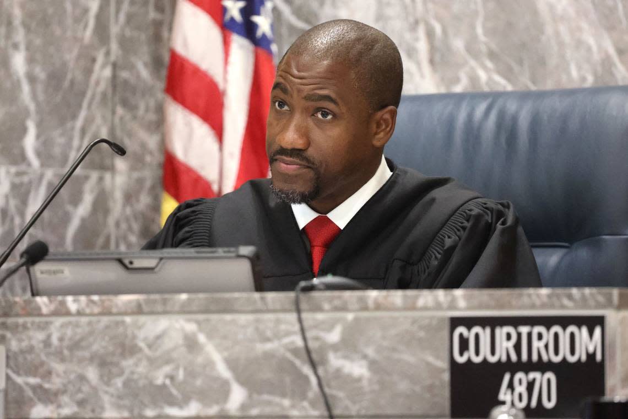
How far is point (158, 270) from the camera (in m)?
4.616
